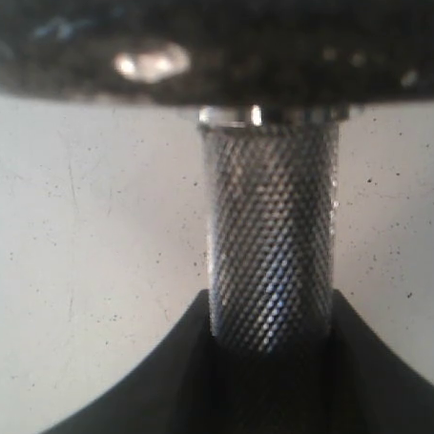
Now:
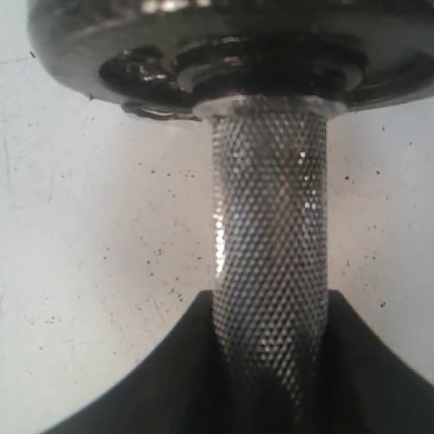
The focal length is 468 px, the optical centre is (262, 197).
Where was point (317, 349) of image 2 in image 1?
on the gripper
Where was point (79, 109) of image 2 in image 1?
[130, 133]
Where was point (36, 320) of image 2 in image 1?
[101, 319]
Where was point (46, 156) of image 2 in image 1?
[104, 176]
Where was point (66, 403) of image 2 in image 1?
hidden
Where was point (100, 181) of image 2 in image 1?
[151, 195]
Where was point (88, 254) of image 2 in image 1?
[143, 259]
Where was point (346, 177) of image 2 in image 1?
[369, 180]
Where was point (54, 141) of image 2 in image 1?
[111, 162]
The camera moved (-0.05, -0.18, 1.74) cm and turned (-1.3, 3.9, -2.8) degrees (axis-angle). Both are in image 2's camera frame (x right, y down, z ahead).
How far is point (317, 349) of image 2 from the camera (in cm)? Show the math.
In image 1: it moves with the camera, so can't triangulate
Depth by eye ≈ 8.9 cm
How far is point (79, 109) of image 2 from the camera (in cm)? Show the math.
In image 1: (130, 133)
Lens distortion: small
With the camera's turn undone = (130, 133) rotated by (1.3, -3.9, 2.8) degrees = (98, 113)
Shift in x = 98 - 79 = 19 px
Pixels from centre = 98 - 262 = -164 px
Depth = (focal length · move right - pixels from centre · move ahead) / shift = (468 · (-0.05) - (-164) · 1.74) / 19 = (-23.4 - (-285.36)) / 19 = 261.96 / 19 = 13.8 cm
